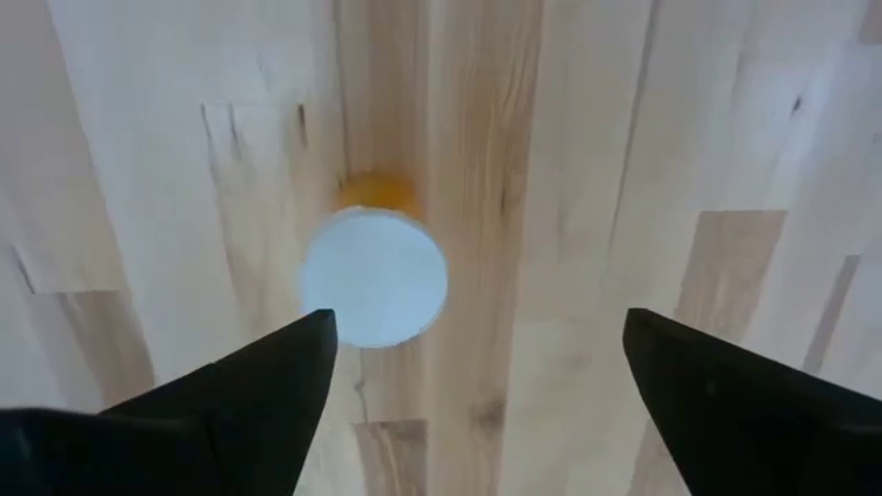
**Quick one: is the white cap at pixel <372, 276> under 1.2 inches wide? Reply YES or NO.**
NO.

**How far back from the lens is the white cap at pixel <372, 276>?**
13.3 centimetres.

